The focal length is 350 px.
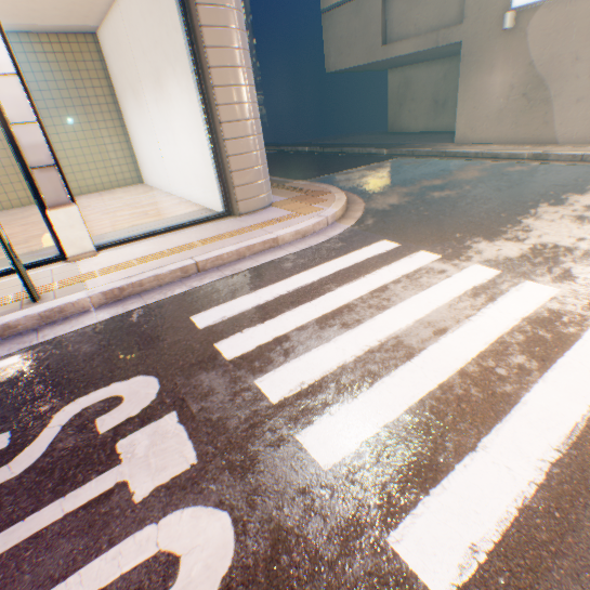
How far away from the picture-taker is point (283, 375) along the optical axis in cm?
295

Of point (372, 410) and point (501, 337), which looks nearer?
point (372, 410)

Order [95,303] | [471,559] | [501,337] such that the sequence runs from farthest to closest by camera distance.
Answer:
1. [95,303]
2. [501,337]
3. [471,559]

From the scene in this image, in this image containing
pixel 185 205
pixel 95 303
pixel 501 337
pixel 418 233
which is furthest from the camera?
pixel 185 205

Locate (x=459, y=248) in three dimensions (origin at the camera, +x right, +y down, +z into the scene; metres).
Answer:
(2.35, -0.67, 4.78)

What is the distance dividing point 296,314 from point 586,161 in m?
9.60

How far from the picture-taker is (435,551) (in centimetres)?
166

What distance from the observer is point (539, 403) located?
231 cm

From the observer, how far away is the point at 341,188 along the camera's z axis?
9210mm

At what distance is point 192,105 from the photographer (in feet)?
22.0

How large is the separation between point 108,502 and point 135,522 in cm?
26

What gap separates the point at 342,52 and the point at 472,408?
18.2m

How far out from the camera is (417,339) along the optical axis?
3.12 metres

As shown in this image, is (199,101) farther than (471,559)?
Yes

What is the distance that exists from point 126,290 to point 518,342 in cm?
450

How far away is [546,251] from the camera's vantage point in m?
4.34

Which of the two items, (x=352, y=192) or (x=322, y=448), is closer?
(x=322, y=448)

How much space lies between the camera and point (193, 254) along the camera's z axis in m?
5.31

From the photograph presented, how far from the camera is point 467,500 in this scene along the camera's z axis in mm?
1840

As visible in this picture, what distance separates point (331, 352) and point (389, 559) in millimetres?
1648

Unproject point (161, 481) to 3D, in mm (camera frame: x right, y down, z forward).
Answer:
(-826, 1162, 2240)

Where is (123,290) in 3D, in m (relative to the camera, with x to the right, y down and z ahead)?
(-2.20, -0.06, 4.64)

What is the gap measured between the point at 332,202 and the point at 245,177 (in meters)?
1.82
